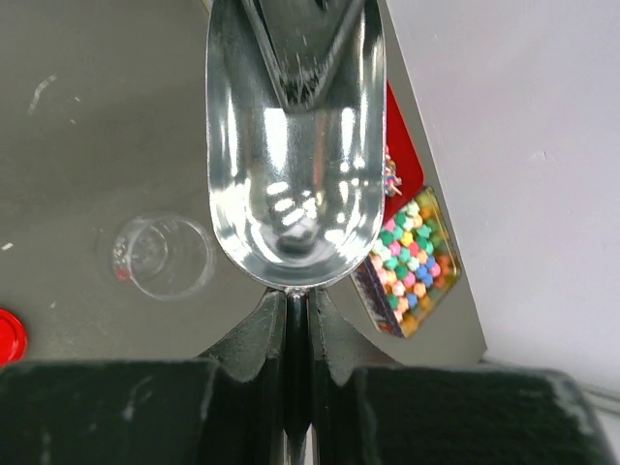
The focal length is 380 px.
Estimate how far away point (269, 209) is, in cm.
12.4
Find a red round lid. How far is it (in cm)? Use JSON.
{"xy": [14, 338], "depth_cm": 31.3}
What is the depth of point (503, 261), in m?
0.658
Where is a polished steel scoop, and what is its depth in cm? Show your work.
Position in the image: (295, 178)
Edges: (207, 146), (384, 146)
Apparent span = 384 - 207 = 177 px
Actual span ≈ 5.7 cm
Distance from the camera = focal length * actual span / apparent span = 380 * 5.7 / 177 = 12.2 cm
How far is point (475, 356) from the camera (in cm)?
74.9
